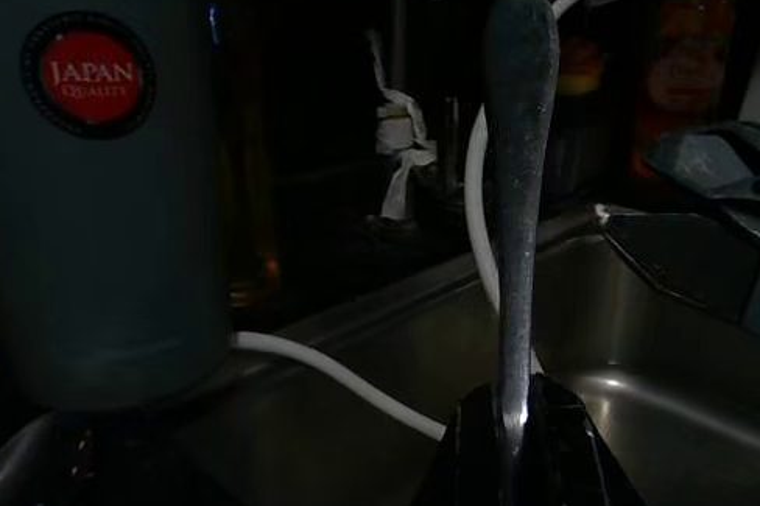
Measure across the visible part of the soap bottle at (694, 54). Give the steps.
Physical size: about 7.5 cm
Opposite edges: (653, 46), (725, 60)
Apparent size = sqrt((725 - 653)^2 + (60 - 46)^2) = 73 px
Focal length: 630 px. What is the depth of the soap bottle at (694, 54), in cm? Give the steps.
Depth = focal length * physical size / apparent size = 630 * 7.5 / 73 = 64.7 cm
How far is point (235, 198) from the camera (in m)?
0.383
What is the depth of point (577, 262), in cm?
59.5
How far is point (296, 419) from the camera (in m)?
0.389
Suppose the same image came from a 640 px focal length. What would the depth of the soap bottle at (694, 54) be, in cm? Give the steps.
Depth = focal length * physical size / apparent size = 640 * 7.5 / 73 = 65.8 cm
